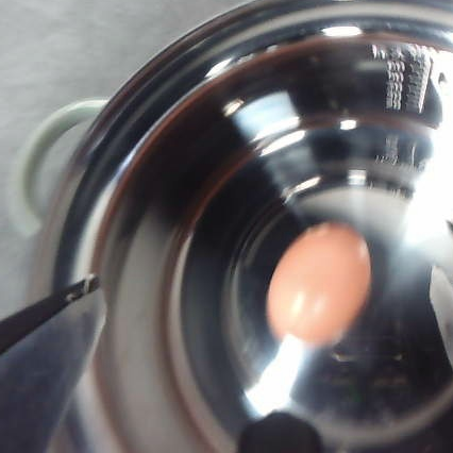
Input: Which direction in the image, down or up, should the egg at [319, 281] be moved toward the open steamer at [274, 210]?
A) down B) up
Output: B)
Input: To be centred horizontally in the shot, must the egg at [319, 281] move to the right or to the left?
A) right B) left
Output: B)
